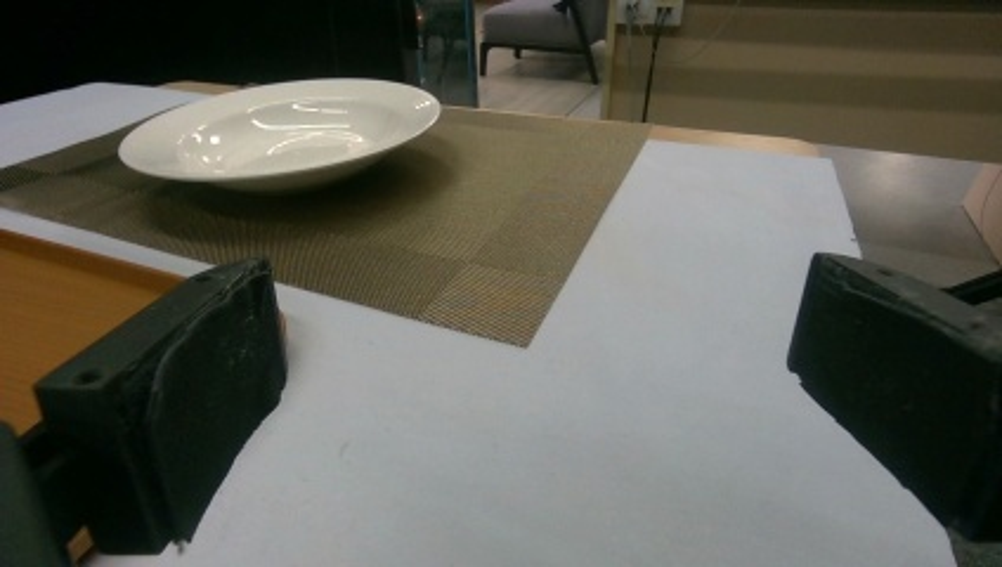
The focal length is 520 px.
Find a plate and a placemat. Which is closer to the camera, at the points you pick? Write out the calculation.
Plate: at (282, 135), depth ≈ 41.5 cm
Placemat: at (443, 239), depth ≈ 28.7 cm
Compare the depths: 28.7 < 41.5
Closer to the camera: placemat
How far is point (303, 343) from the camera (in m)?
0.220
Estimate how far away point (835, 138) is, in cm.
137.0
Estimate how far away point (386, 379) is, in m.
0.201
